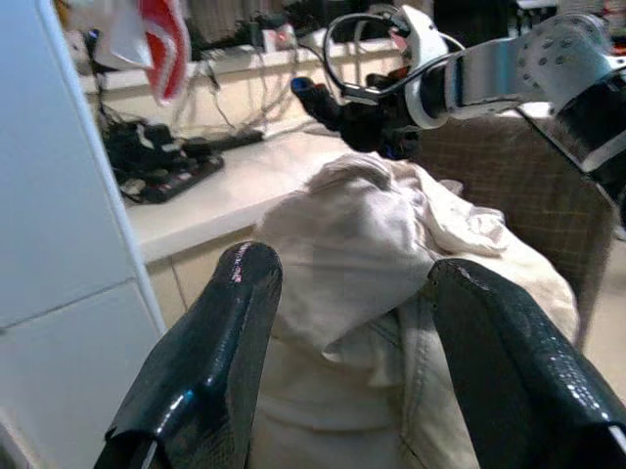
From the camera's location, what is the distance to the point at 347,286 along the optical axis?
34.6 centimetres

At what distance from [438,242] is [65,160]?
1.150 feet

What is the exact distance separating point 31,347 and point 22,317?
27 mm

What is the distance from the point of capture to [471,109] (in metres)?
0.352

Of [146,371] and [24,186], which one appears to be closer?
[146,371]

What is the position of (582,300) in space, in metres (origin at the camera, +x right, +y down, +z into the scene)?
(0.347, 0.086, 0.514)

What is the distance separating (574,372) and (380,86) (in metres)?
0.377

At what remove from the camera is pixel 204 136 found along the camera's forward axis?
1.076 m

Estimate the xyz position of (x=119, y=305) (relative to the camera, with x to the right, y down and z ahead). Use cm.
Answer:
(-16.9, 6.0, 33.5)

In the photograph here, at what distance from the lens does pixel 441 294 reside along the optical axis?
0.097 m

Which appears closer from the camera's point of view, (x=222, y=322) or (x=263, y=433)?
(x=222, y=322)

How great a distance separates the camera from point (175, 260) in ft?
1.925

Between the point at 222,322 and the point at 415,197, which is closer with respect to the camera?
the point at 222,322

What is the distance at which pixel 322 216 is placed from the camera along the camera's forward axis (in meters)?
0.393

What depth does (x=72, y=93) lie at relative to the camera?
27.4 centimetres

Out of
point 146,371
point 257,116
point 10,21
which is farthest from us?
point 257,116

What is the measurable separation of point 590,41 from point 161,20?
44.7cm

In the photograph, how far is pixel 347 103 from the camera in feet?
1.390

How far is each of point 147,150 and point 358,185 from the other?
1.772 ft

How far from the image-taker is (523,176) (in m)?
0.548

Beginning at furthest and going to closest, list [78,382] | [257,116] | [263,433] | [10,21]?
[257,116] > [263,433] > [78,382] > [10,21]

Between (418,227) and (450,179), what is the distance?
0.890ft

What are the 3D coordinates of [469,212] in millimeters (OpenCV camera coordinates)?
(168, -25, 440)
